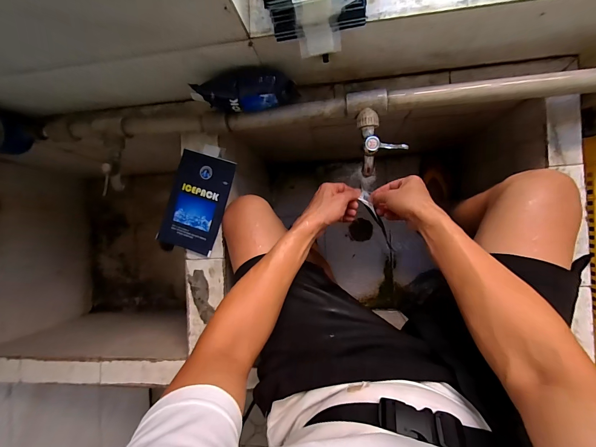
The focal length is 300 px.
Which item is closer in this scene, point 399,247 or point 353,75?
point 353,75

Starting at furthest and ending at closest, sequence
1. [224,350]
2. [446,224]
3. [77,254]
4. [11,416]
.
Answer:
[77,254]
[11,416]
[446,224]
[224,350]

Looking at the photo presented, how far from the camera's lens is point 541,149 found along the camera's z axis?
1.672 ft

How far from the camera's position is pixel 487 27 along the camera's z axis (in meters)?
0.408

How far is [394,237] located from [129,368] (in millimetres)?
748

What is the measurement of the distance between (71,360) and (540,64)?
104.5 centimetres

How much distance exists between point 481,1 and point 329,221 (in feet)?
1.118

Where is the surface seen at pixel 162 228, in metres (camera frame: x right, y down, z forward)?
(-0.273, 0.010, 0.597)

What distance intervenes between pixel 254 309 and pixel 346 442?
0.174 meters

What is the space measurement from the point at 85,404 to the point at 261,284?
104.9 centimetres

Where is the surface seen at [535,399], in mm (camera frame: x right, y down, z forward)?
(204, 151, 255)

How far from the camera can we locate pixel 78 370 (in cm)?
62.3

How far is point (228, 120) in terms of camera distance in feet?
1.713

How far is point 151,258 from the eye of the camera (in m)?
1.020

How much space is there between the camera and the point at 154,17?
574mm

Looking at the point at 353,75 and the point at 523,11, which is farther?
the point at 353,75

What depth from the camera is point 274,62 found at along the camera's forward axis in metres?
0.468

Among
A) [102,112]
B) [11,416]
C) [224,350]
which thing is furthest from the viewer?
[11,416]

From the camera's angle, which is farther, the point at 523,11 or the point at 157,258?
the point at 157,258

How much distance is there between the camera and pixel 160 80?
55.1 cm

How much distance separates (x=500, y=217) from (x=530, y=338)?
0.702 feet

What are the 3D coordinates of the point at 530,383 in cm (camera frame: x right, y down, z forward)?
(21.8, 15.0, 27.8)

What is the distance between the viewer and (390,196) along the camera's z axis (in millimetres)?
467
